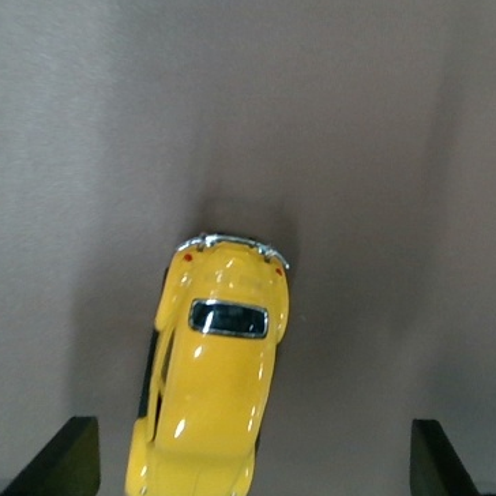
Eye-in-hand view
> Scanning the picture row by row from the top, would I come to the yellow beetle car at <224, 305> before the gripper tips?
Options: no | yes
yes
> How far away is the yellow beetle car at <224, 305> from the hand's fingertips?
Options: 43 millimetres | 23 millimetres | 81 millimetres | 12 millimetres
43 millimetres
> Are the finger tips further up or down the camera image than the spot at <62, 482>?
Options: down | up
up
